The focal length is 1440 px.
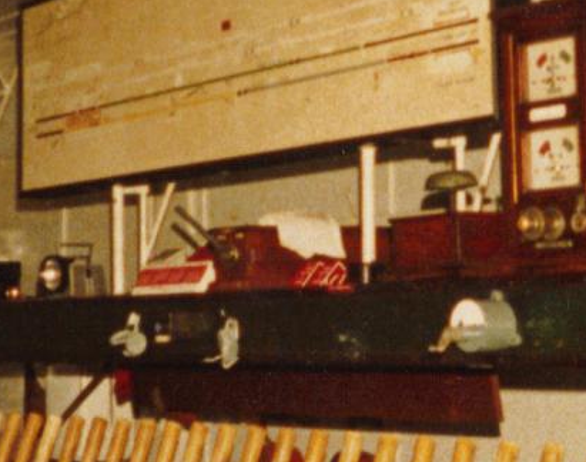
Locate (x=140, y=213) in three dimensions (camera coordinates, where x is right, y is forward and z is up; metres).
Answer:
(-0.48, 4.59, 0.06)

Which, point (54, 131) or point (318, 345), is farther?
point (54, 131)

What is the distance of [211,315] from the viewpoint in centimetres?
335

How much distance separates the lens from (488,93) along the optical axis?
2934mm

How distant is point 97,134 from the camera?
4098 millimetres

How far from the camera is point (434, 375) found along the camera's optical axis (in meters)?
3.52

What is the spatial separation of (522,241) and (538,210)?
71 millimetres

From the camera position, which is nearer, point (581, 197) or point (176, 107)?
point (581, 197)

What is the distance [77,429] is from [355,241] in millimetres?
859

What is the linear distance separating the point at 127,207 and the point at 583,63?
239cm

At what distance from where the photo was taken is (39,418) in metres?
3.83

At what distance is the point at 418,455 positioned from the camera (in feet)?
9.57

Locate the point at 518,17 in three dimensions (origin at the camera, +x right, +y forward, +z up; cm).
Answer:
(45, 285, 42)

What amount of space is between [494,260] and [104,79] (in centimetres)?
157

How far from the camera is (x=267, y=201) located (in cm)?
439

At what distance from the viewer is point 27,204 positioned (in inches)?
223

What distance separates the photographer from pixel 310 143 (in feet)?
11.1

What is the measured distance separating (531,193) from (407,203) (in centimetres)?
108

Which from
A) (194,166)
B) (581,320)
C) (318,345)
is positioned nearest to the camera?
(581,320)

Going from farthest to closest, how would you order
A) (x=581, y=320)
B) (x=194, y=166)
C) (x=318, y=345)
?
(x=194, y=166)
(x=318, y=345)
(x=581, y=320)

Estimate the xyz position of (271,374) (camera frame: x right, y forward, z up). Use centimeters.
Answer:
(-6, 397, -40)

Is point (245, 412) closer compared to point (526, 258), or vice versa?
point (526, 258)

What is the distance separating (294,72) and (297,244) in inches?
16.4
